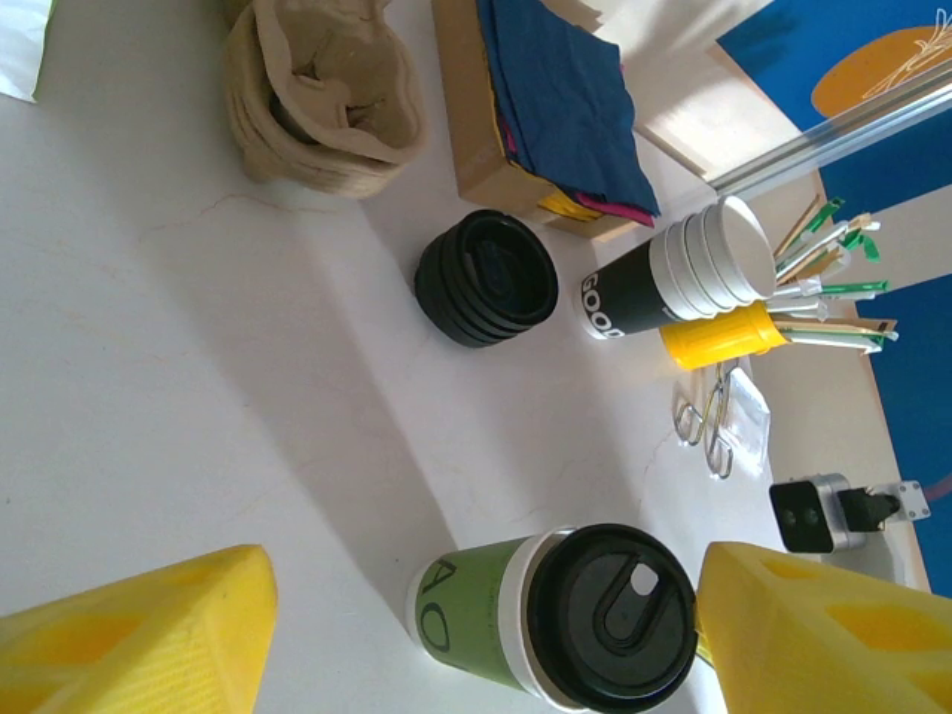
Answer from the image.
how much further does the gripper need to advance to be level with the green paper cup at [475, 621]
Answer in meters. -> Around 0.140 m to go.
